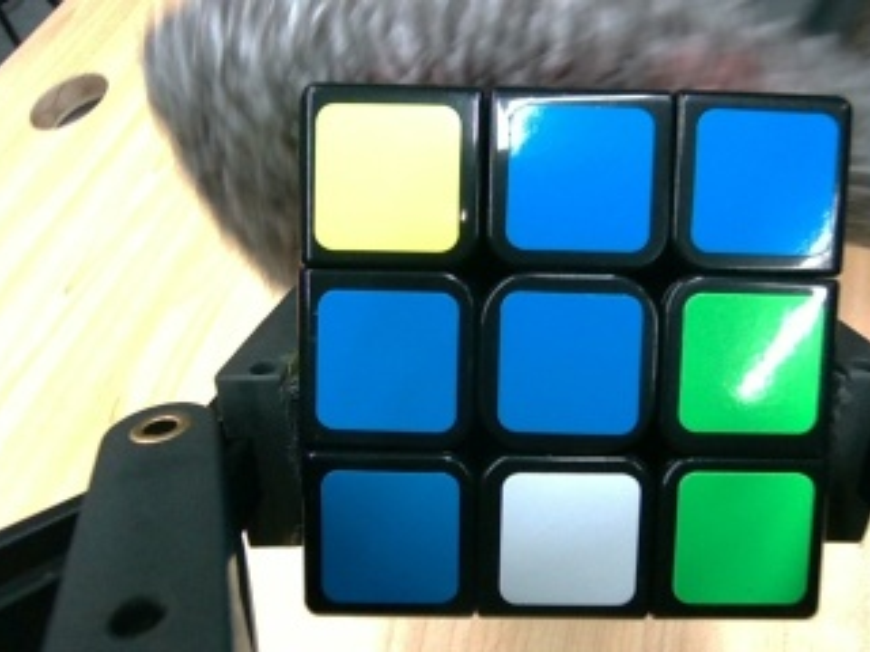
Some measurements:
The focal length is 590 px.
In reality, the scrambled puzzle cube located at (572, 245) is 0.063 metres wide.
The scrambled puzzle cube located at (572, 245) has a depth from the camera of 0.069 metres.
